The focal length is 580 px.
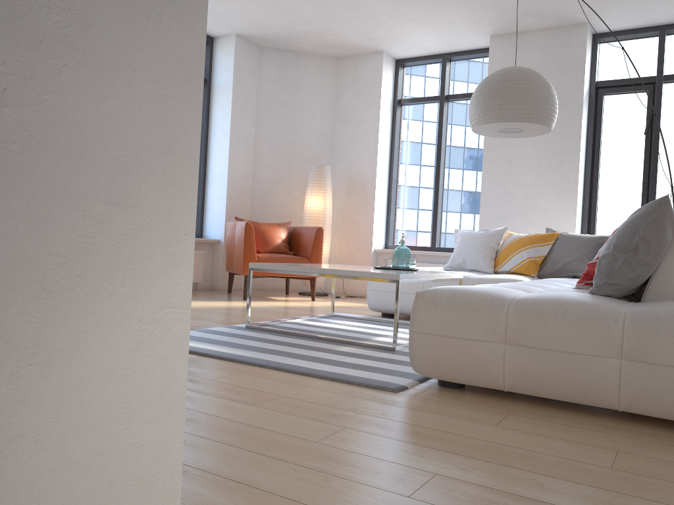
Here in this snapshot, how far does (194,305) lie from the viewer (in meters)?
5.14

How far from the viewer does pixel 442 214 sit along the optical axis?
7.13 m

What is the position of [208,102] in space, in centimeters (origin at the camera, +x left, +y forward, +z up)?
(153, 694, 178)

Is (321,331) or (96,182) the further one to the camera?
(321,331)

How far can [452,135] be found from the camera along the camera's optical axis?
7.09 meters

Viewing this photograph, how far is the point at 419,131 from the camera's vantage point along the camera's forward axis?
7315 mm

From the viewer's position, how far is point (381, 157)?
7.17 m

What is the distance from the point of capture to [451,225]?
7070mm

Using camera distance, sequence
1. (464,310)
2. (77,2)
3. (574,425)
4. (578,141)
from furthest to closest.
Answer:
(578,141)
(464,310)
(574,425)
(77,2)

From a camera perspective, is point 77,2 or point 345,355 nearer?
point 77,2

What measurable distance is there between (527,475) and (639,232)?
1.28m

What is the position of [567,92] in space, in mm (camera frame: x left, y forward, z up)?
(-2358, 5983, 1643)

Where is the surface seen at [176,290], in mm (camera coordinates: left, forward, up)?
(215, 781, -52)

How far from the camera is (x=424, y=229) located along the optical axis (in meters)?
7.25

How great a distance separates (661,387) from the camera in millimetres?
2007

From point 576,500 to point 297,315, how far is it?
3.51m

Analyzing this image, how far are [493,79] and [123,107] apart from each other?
3601mm

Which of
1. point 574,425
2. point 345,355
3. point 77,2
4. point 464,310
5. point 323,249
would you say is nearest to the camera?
point 77,2

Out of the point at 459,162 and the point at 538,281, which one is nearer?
the point at 538,281

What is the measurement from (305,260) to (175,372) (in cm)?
533

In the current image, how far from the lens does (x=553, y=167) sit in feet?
19.8

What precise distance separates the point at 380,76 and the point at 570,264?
349 cm

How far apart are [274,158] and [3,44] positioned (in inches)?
266
